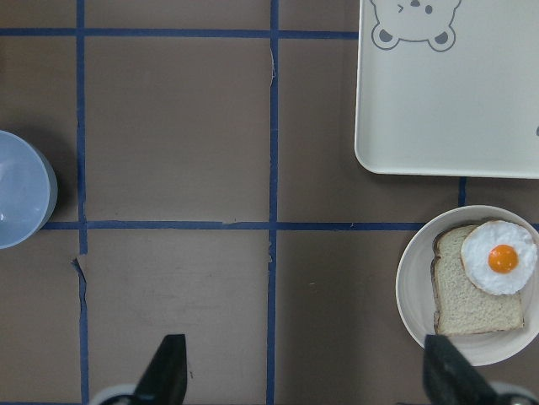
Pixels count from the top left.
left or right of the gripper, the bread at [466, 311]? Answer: right
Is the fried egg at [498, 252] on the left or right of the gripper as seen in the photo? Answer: right
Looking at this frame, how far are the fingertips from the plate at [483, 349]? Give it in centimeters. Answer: 43.5
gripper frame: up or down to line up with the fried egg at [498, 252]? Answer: down
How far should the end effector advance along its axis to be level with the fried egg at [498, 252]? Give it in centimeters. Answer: 31.0
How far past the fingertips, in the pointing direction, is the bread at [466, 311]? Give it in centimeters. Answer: 31.4
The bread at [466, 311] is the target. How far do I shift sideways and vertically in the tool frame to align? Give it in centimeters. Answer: 22.7 to the right / 11.2 down
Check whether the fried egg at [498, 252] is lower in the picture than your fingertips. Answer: no
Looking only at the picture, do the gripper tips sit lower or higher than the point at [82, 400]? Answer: higher
